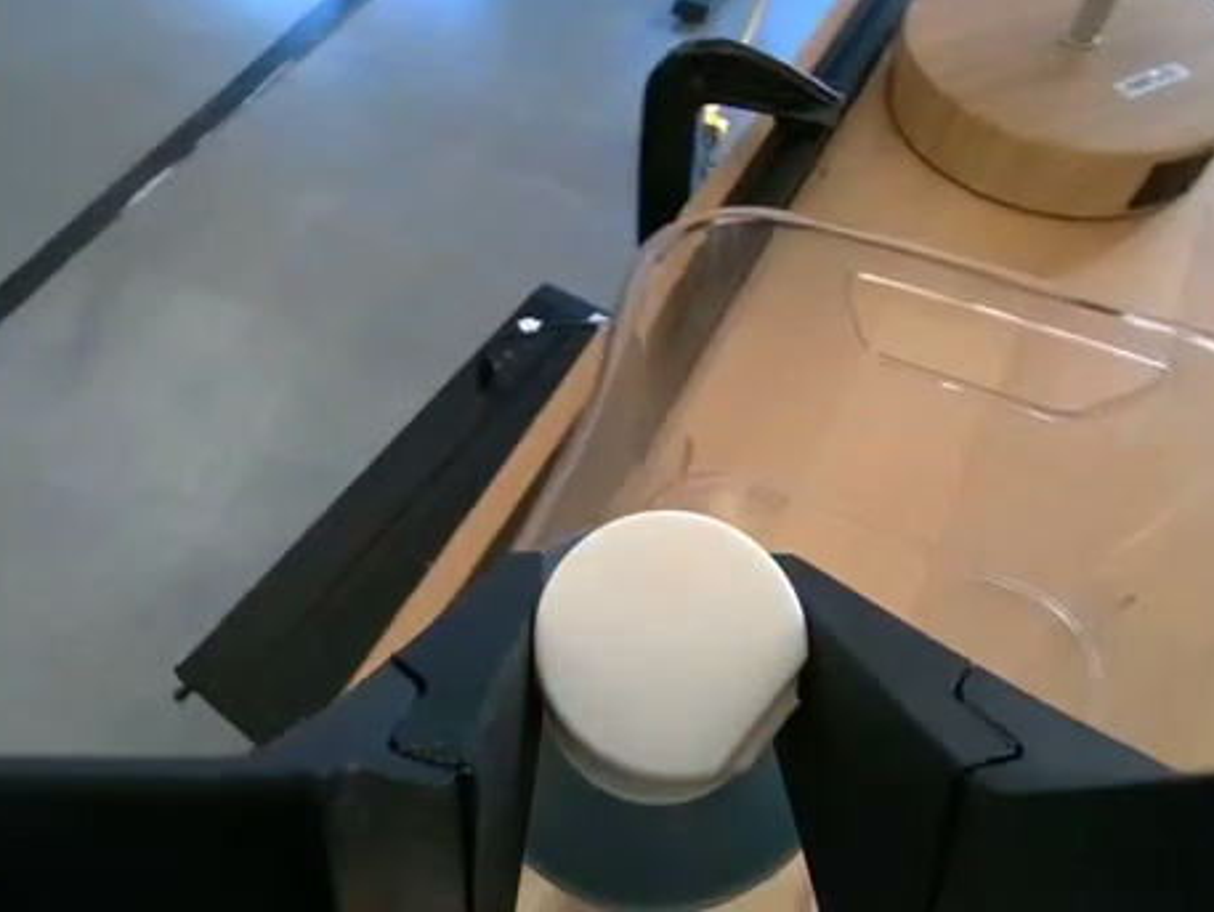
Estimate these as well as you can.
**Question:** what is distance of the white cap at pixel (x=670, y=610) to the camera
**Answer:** 8.5 cm

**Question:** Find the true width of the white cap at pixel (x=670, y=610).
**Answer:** 2.7 cm

